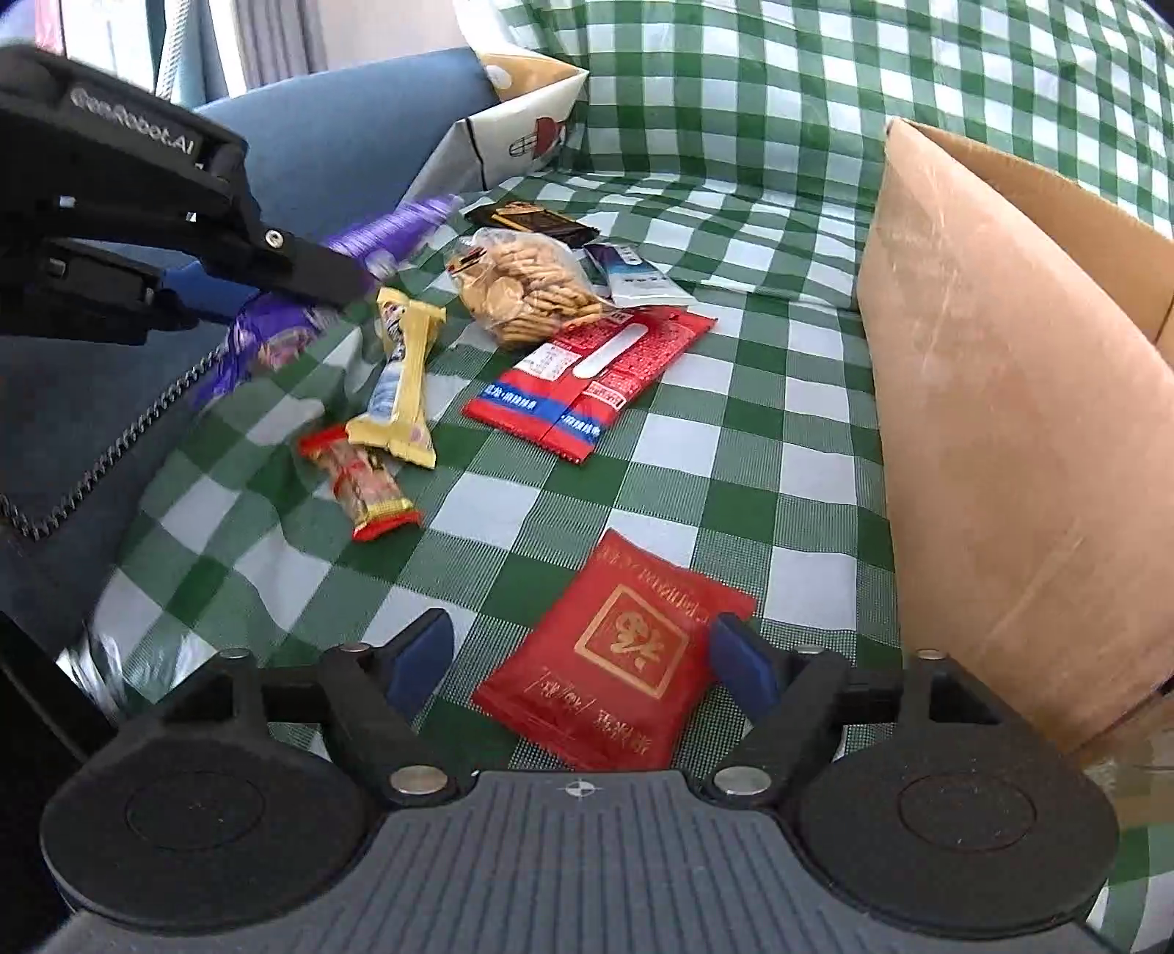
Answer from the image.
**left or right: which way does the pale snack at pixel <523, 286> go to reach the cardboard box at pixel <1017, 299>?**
Right.

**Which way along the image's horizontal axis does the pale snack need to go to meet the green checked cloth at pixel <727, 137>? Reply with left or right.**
Right.

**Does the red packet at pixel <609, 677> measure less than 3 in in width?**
Yes.

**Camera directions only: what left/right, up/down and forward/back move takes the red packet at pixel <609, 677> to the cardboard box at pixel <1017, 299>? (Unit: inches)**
4.1 in to the right; 3.8 in up; 1.2 in back.

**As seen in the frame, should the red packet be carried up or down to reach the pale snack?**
Up.

